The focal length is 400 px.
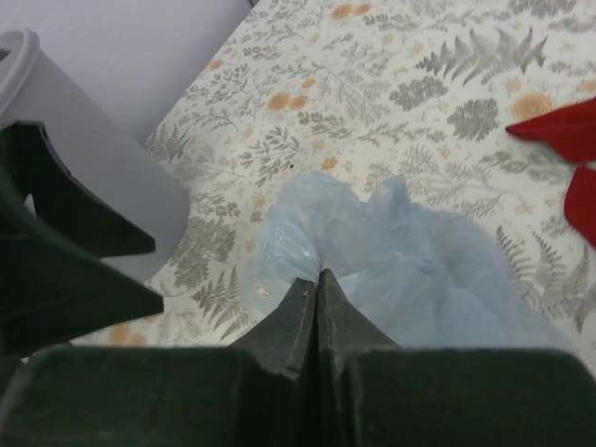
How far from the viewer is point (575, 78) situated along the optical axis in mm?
416

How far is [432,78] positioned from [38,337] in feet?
1.614

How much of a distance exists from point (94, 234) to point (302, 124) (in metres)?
0.349

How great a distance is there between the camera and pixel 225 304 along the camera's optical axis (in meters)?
0.485

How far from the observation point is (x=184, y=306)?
0.512 m

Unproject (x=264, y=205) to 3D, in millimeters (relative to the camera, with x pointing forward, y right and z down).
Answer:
(534, -44, -24)

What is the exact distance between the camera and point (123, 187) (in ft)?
1.596

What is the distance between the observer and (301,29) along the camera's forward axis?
2.311 ft

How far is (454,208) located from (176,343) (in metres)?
0.356

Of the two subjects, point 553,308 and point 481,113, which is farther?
point 481,113

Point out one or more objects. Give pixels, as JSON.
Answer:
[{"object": "bag", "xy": [414, 256]}]

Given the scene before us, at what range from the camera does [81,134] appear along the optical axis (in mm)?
436

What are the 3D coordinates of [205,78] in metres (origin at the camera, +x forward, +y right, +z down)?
(0.768, -0.173, -0.272)

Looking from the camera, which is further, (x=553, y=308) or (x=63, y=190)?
(x=553, y=308)

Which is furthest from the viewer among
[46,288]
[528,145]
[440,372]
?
[528,145]

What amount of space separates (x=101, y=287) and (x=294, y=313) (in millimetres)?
167

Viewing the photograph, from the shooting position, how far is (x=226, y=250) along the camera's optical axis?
52.6cm

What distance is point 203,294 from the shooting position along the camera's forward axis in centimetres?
50.7
